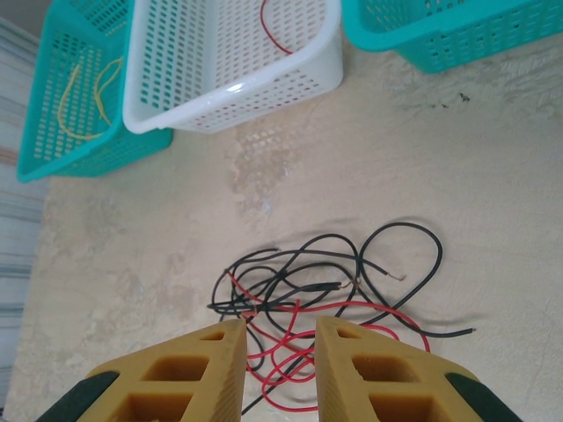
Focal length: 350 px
estimated depth of the spot at column 290, row 74 - 305mm
the spot at column 519, row 337 camera range - 242mm
the spot at column 223, row 383 distance from viewpoint - 62mm
